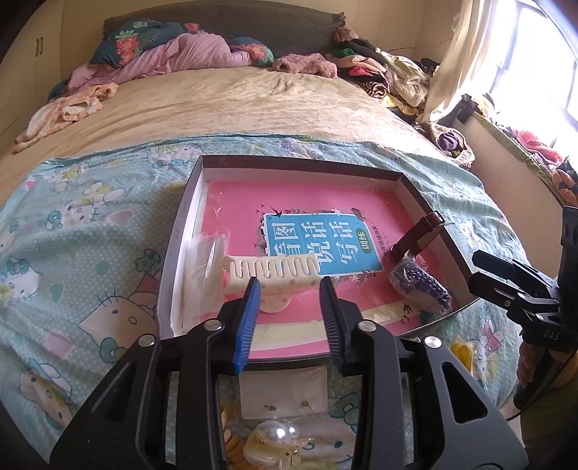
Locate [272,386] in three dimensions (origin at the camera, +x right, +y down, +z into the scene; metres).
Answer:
(-0.011, 0.108, 0.127)

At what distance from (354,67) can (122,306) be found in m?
1.775

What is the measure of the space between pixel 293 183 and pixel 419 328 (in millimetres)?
229

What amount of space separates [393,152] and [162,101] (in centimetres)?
66.9

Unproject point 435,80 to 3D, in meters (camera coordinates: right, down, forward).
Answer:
(1.176, -1.209, 1.185)

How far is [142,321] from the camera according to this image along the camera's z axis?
0.144 m

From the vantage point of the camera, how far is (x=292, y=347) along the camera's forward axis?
0.505ft

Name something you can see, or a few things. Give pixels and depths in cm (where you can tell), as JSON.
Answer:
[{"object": "earring card", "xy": [285, 392], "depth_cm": 12.6}, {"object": "cream hair clip", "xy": [275, 273], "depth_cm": 15.5}, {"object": "shallow box", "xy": [188, 203], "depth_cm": 20.5}, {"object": "red-strap watch", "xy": [415, 237], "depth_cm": 19.6}, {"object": "pearl hair clip", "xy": [275, 434]}]

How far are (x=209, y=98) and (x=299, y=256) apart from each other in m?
0.602

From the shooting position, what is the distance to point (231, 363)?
0.213ft

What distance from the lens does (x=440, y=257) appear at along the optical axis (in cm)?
23.8

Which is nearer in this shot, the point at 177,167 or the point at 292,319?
the point at 292,319

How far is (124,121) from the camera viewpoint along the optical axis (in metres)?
0.396

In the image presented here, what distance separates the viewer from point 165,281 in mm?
137

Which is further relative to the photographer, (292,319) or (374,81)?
(374,81)

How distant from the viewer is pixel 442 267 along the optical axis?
0.233 m

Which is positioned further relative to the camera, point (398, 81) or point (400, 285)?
point (398, 81)

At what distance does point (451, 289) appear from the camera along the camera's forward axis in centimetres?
21.4
